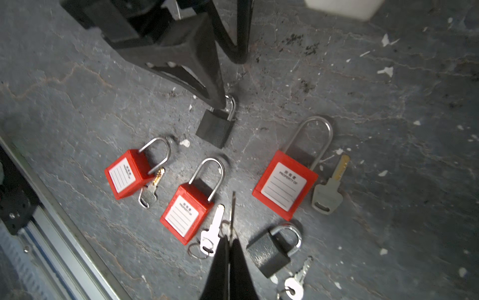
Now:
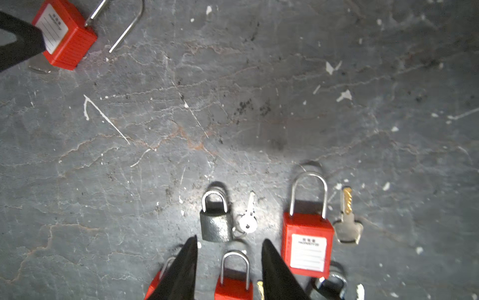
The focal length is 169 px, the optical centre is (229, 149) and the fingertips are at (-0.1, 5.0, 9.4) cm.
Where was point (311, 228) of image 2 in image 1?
[298, 164]
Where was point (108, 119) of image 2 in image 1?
out of view
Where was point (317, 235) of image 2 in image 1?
[300, 174]
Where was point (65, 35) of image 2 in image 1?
out of view
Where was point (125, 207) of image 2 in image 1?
[145, 78]
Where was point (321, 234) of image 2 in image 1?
[304, 174]
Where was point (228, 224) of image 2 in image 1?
[225, 132]
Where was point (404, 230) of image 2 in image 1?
[379, 224]
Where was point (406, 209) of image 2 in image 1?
[391, 204]
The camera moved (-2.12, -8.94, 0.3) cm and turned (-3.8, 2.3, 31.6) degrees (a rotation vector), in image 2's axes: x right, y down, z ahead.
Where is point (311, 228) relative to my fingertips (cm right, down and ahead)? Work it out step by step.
Same point in image 1: (298, 164)
Lens distortion: small
With the camera's turn undone = (298, 164) rotated by (3.8, -2.3, -31.6) degrees = (285, 117)
Shift in y = 117 − 228 = -111 px
Pixels from centre = 117 − 149 = -32 px
Depth = (focal length × move down − pixels from centre × move ahead) ÷ shift = (169 × (-8.94) − (-32) × 0.3) ÷ (-111) = (-1510.86 − (-9.6)) ÷ (-111) = -1501.26 ÷ (-111) = 13.5 cm
Right of the camera ≈ 6.6 cm
Down from the camera ≈ 5.9 cm
From the fingertips = (right, down, depth) − fingertips = (6.6, 5.9, 13.5) − (-0.1, 5.0, 9.4) = (6.7, 0.9, 4.1) cm
If I closed now, would that point be between the fingertips? no
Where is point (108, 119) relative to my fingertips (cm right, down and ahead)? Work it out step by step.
Same point in image 1: out of view, so can't triangulate
Depth by eye ≈ 18.2 cm
Right of the camera = (x − centre x) × depth ÷ focal length = (108 − 229) × 18.2 ÷ 169 = -13.0 cm
Down from the camera = (y − centre y) × depth ÷ focal length = (119 − 149) × 18.2 ÷ 169 = -3.2 cm
From the fingertips = (right, down, depth) − fingertips = (-13.0, -3.2, 18.2) − (-0.1, 5.0, 9.4) = (-12.9, -8.2, 8.8) cm
If I closed now, would that point be between the fingertips? no
